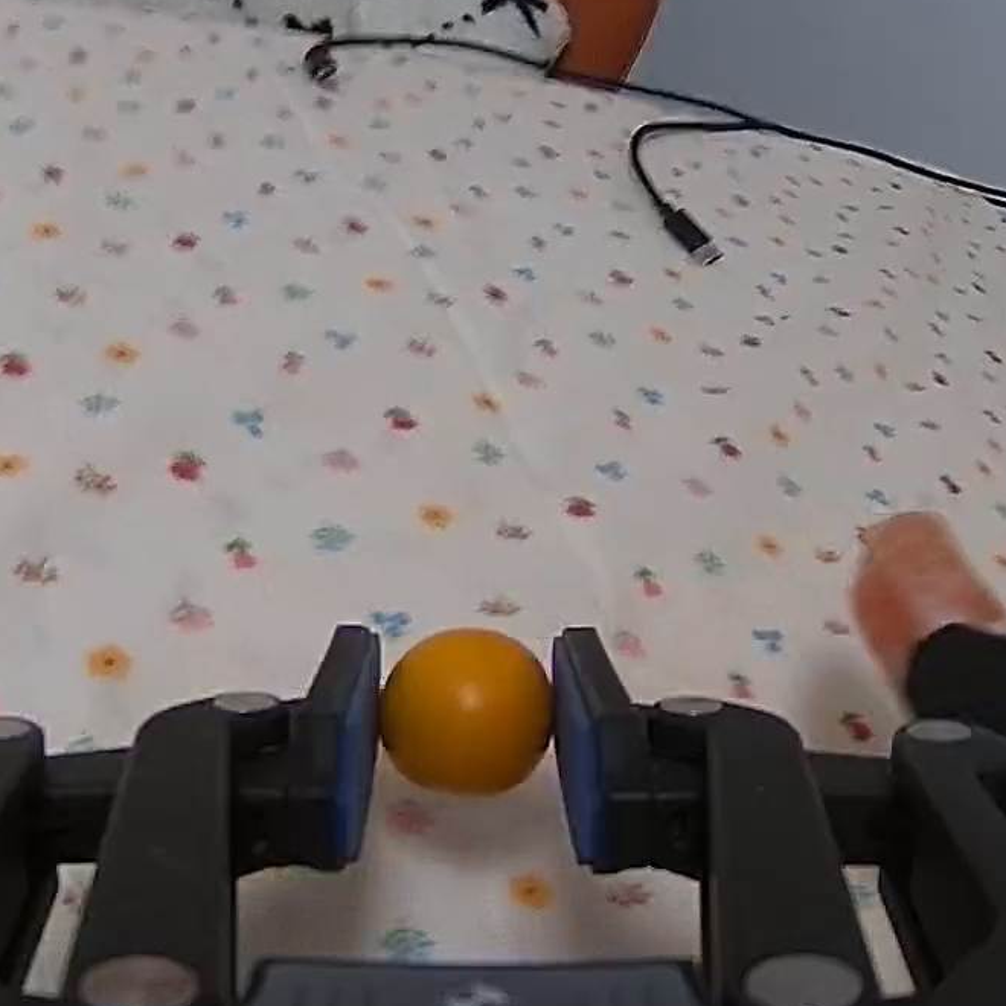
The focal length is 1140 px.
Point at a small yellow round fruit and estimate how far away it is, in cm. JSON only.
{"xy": [470, 692], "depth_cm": 13.4}
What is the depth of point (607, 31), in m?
0.769
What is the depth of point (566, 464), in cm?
26.9
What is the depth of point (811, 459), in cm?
30.8
